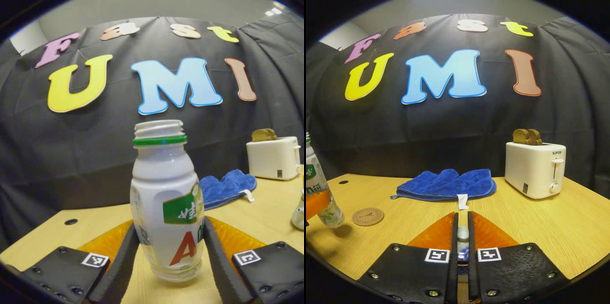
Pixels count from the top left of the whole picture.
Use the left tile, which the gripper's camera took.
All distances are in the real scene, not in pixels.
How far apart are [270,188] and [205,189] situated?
0.24 metres

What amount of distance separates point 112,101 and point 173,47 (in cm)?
44.2

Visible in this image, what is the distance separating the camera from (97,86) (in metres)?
0.55

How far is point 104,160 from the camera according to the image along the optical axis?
54.2 centimetres

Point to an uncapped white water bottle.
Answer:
(167, 204)

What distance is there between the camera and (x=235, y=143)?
56.8 cm

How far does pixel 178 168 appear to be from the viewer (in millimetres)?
88

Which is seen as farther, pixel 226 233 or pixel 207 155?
pixel 207 155

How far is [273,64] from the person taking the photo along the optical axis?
0.60 metres

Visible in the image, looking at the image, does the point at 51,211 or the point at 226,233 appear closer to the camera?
the point at 226,233

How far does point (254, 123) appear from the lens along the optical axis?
1.899 feet

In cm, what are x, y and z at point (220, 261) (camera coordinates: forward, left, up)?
(5.6, -3.8, -7.5)

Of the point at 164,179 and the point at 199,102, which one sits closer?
the point at 164,179

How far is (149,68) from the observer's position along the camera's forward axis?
0.55 meters

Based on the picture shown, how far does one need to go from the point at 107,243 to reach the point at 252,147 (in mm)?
644

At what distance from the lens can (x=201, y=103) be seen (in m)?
0.54

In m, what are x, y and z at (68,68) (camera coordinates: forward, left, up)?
(0.563, 0.462, 0.502)

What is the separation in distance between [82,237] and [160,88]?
2.158ft
